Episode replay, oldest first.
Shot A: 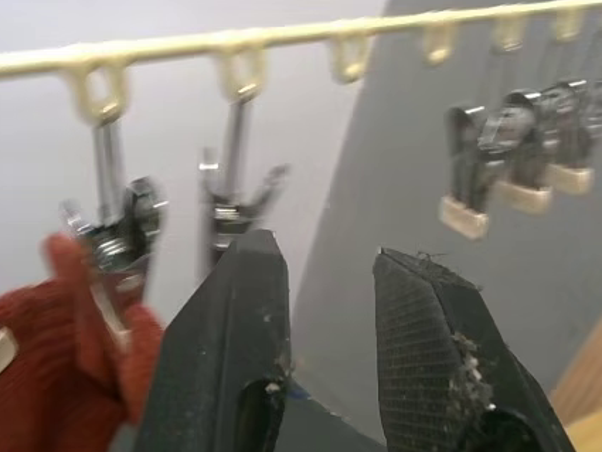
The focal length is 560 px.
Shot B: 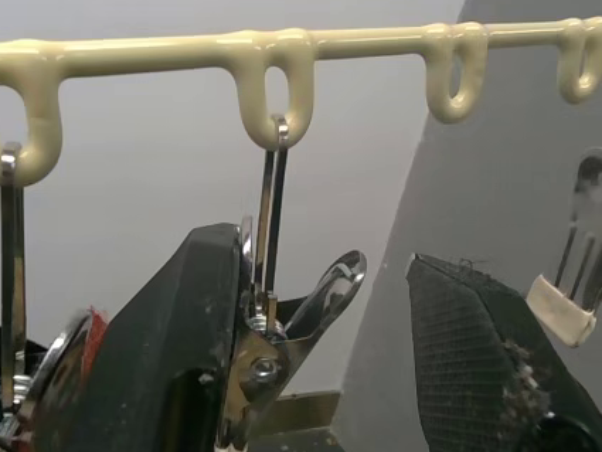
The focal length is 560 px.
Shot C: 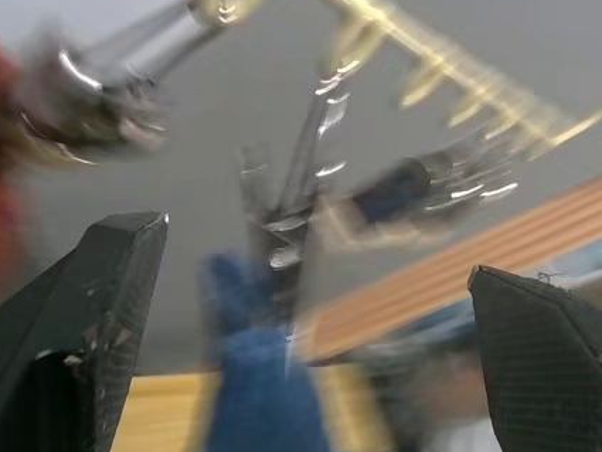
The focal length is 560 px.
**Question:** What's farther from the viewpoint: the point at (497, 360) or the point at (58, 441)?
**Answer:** The point at (497, 360)

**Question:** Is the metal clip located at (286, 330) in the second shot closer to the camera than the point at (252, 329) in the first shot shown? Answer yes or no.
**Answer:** No

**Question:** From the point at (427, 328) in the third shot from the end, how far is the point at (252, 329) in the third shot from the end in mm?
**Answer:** 25 mm

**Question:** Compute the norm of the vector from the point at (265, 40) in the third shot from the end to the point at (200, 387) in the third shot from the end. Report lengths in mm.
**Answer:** 120 mm

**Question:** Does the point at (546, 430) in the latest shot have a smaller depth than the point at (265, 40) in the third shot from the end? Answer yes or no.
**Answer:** Yes

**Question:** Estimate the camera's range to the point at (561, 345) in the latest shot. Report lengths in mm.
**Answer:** 80 mm

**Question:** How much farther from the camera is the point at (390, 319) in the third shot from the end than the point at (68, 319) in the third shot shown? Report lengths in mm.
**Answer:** 27 mm

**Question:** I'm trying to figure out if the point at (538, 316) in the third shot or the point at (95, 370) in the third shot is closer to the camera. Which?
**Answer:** The point at (95, 370) in the third shot

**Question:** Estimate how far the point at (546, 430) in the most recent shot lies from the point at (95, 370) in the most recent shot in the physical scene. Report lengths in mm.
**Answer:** 62 mm

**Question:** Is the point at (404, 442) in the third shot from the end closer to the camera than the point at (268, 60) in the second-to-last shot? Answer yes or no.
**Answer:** Yes

